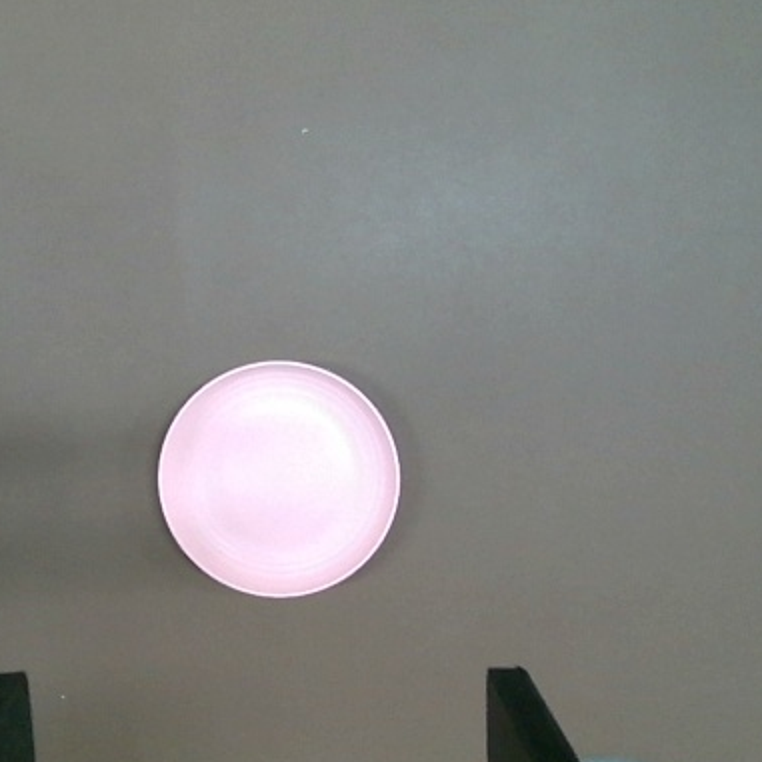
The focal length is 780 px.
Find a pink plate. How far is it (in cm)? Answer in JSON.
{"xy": [277, 461], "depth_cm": 64.8}
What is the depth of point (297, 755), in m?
0.692
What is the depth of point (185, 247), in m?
0.635
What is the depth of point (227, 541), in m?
0.653
